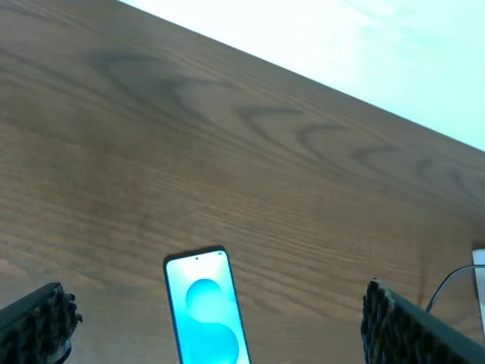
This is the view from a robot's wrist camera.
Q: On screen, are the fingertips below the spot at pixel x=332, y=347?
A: No.
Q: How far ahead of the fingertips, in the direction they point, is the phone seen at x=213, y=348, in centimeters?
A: Roughly 18.8 centimeters ahead of the tips.
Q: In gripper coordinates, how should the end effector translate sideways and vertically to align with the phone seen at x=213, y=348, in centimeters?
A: You'd move 0.9 centimeters left and 24.9 centimeters down.
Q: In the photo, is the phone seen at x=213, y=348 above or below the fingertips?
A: In the photo, the phone seen at x=213, y=348 is below the fingertips.
